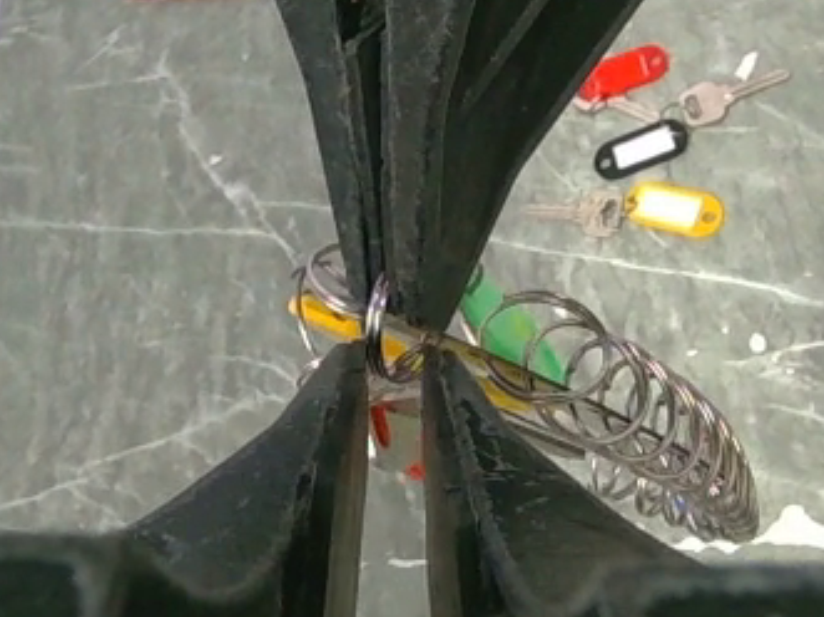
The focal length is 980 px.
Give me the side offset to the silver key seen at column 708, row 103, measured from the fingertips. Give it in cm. With respect to the gripper tips, the lateral displacement of the silver key seen at column 708, row 103 is 14.6 cm to the right.
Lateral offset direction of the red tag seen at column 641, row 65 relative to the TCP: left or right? Relative to the gripper, the red tag seen at column 641, row 65 is on the right.
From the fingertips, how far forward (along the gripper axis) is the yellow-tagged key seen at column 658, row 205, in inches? The forward distance from the fingertips along the approach axis to the yellow-tagged key seen at column 658, row 205 is 9.5 in.
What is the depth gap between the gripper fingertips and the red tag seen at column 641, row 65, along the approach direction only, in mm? The axial distance from the jaws to the red tag seen at column 641, row 65 is 320 mm.
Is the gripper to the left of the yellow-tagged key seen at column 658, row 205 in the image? yes
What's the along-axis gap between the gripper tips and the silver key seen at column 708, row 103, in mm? To be level with the silver key seen at column 708, row 103, the gripper must still advance 286 mm.
